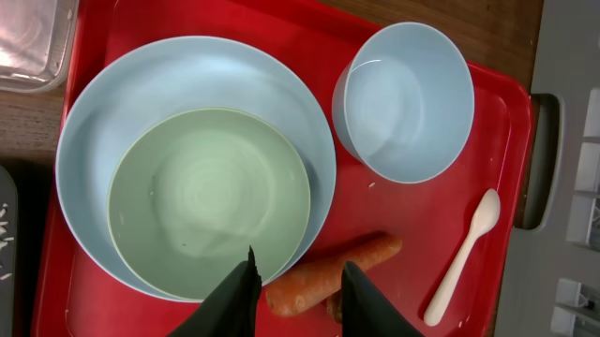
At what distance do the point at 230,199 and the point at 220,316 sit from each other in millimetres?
175

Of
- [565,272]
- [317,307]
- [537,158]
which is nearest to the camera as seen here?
[317,307]

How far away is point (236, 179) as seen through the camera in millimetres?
232

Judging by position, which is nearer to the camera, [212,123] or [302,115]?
[212,123]

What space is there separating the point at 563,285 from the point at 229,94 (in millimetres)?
367

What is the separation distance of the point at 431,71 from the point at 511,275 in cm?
25.8

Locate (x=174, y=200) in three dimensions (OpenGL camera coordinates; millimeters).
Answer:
(-91, -23, -219)

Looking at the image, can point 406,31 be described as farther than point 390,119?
No

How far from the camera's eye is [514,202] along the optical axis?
321 mm

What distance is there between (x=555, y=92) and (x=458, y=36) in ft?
0.391

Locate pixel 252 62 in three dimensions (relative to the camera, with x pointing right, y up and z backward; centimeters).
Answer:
(-3.5, 7.8, -22.1)

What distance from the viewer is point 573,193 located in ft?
0.965

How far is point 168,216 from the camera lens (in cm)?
21.8

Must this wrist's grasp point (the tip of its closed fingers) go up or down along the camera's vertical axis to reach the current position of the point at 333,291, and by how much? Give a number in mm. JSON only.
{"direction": "down", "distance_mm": 65}

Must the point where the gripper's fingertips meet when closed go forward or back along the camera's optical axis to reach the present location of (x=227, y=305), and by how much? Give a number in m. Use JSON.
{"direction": "back", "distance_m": 0.030}

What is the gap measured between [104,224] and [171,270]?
5.6 centimetres

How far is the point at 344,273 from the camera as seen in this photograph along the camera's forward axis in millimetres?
88

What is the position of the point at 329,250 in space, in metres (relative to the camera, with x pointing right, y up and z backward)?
(0.025, -0.072, -0.269)

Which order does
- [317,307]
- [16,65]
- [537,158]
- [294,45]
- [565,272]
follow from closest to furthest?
[16,65]
[294,45]
[317,307]
[565,272]
[537,158]

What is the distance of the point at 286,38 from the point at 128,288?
8.75 inches

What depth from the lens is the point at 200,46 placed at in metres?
0.206

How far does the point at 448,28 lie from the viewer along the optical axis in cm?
29.1

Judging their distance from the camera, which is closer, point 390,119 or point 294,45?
point 294,45

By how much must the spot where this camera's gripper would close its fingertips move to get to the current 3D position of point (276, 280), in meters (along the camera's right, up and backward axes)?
(-0.018, -0.050, -0.134)

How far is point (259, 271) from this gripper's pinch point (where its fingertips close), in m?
0.125

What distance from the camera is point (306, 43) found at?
0.244 metres

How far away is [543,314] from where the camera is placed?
1.033ft
